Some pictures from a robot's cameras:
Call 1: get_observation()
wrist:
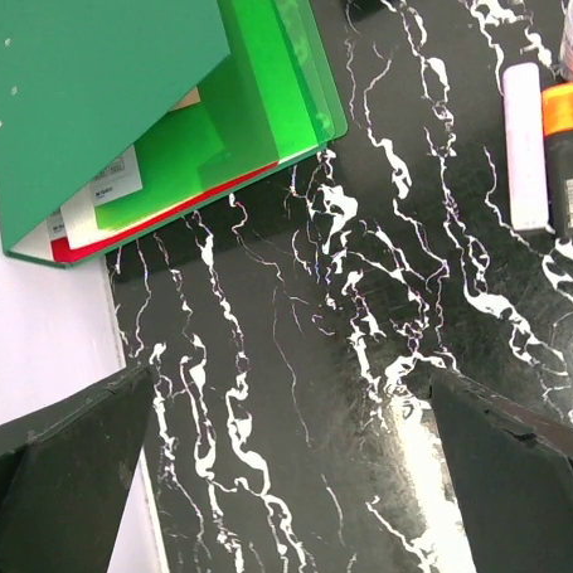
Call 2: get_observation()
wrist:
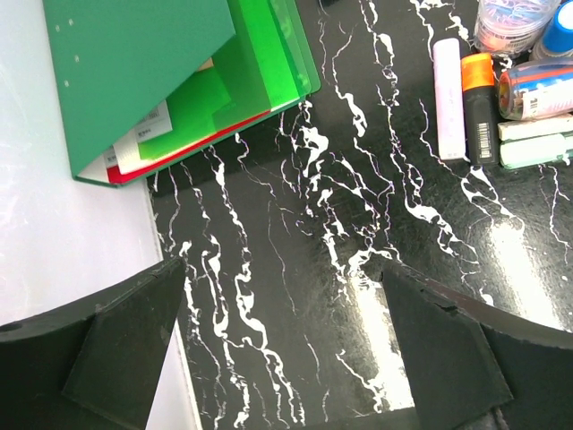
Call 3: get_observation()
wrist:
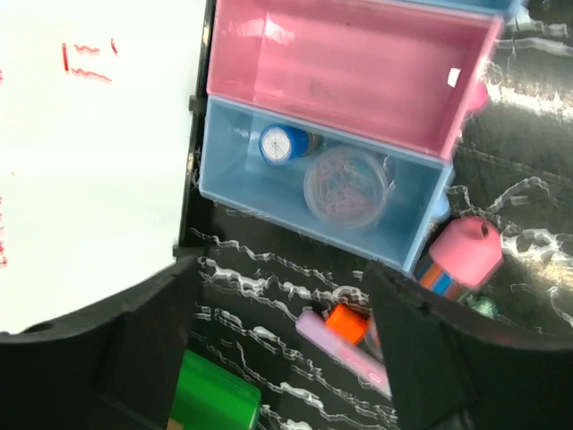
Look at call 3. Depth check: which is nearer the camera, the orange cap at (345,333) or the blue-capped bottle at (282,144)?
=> The blue-capped bottle.
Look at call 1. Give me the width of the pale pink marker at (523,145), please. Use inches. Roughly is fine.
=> 1 inch.
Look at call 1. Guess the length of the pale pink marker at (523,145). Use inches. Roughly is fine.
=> 5 inches.
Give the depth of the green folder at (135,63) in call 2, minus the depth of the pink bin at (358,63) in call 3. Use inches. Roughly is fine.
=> 3 inches.
